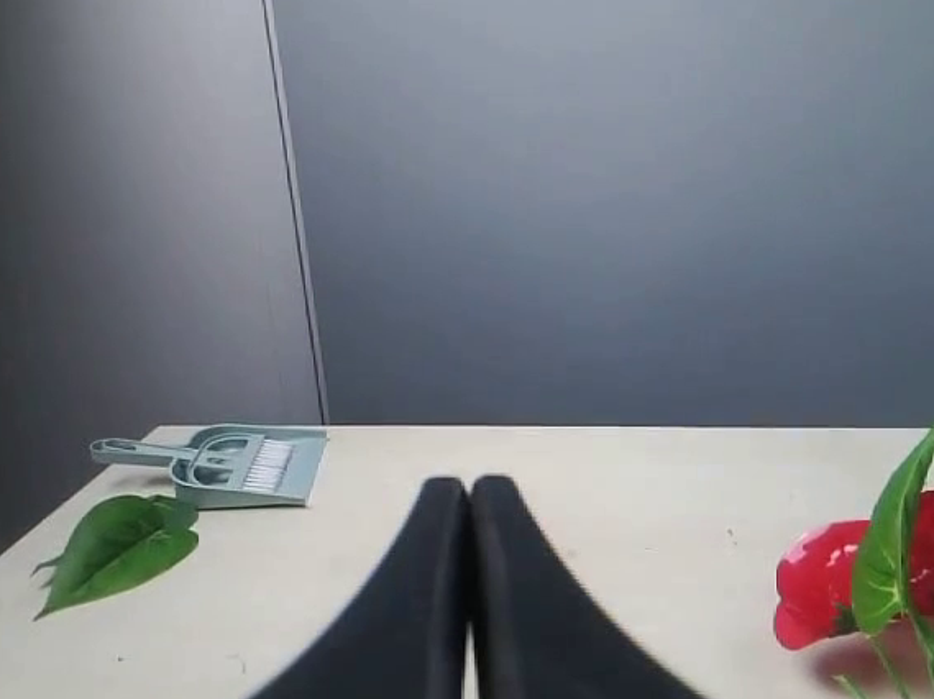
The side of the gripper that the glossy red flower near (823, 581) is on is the right.
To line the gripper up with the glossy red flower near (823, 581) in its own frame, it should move 17.0cm to the right and 17.7cm down.
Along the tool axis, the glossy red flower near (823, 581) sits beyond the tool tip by 21.6cm.
